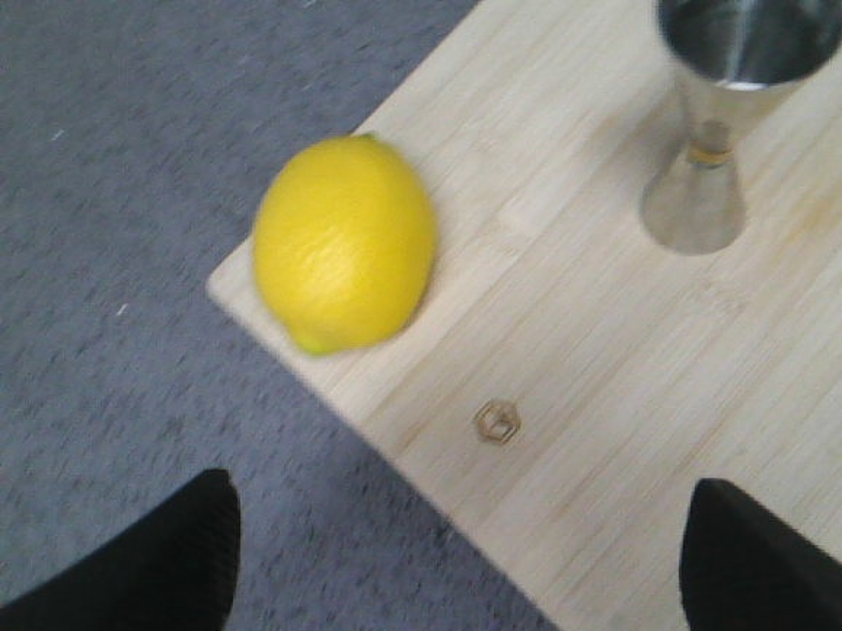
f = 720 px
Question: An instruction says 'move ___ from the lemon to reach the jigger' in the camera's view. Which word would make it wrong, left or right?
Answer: Left

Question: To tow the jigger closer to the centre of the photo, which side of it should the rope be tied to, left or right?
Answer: Left

